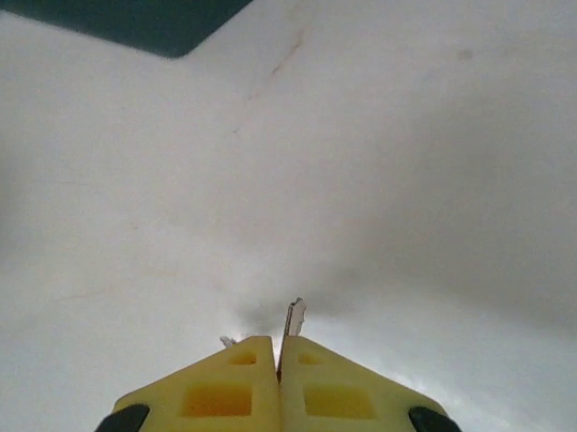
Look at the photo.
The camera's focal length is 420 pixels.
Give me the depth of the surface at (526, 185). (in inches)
4.0
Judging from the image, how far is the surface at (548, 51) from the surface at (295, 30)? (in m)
0.062
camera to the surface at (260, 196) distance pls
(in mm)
128
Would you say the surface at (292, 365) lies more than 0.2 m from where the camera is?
Nope.
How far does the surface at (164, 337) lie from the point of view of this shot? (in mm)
151
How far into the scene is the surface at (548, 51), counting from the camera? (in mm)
96
